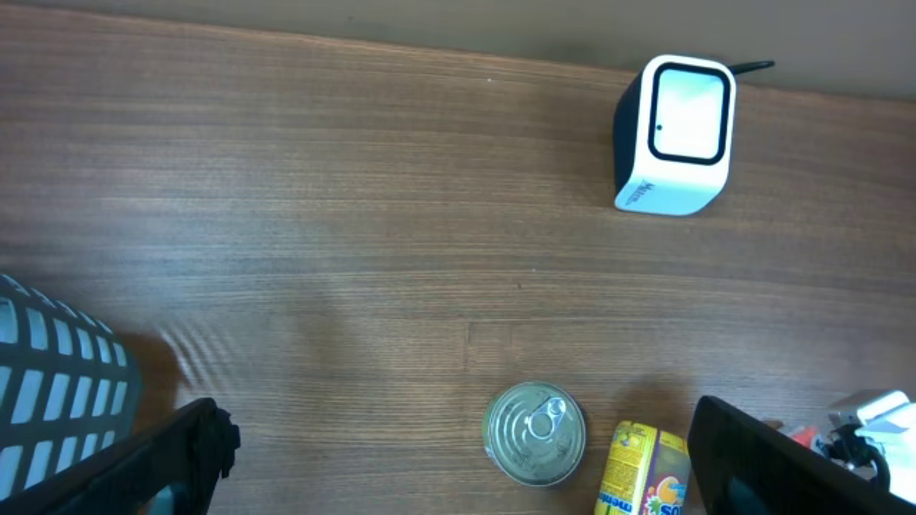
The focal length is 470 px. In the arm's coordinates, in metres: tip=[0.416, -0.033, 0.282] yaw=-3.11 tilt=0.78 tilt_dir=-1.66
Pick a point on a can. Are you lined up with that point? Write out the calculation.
Can: pixel (533, 419)
Spot straight below the gripper: (412, 415)
Gap right in the image ≈ 0.091 m
Gap up in the image ≈ -0.003 m
Image right, in the arm's axes = (cos(yaw), sin(yaw)) = (cos(-3.11), sin(-3.11)) = (-1.000, -0.032)
Image up, in the arm's axes = (-sin(yaw), cos(yaw)) = (0.032, -1.000)
Move = gap right · image right + gap up · image up = 0.091 · (-1.000, -0.032) + (-0.003) · (0.032, -1.000) = (-0.091, 0.000) m
New position = tip + move = (0.416, -0.033) + (-0.091, 0.000) = (0.325, -0.033) m
Length of the move = √((-0.091)² + 0.000²) = 0.091 m
Lined up (within 0.02 m)? 0.091 ≥ 0.02, so no
